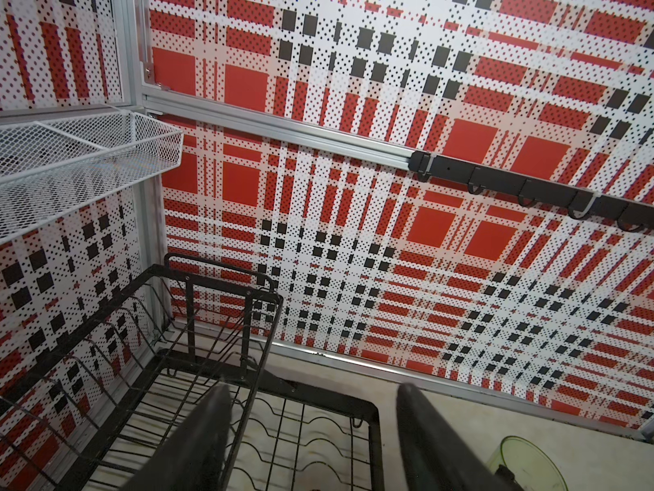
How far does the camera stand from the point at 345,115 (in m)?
0.440

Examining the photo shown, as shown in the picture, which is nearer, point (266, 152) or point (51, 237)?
point (51, 237)

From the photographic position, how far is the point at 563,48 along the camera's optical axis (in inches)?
15.36

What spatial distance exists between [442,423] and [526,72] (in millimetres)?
495

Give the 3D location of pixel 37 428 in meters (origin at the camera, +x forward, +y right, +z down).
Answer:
(0.381, -0.425, 0.251)

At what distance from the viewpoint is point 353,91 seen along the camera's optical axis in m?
0.424

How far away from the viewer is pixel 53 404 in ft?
1.316

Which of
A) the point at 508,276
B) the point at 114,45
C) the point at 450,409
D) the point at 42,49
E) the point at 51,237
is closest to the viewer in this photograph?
the point at 42,49

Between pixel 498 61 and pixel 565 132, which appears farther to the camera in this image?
pixel 565 132

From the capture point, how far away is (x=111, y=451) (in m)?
0.403

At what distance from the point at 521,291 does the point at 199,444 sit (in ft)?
2.223

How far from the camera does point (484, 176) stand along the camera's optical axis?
1.434 feet

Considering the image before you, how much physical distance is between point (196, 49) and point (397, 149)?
0.337m

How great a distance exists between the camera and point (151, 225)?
51.6 cm

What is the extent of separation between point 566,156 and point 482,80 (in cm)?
18.3

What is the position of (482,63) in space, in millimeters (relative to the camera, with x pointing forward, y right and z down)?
(401, 218, -241)

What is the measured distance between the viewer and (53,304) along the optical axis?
36.6cm

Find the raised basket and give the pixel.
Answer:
[220, 280]
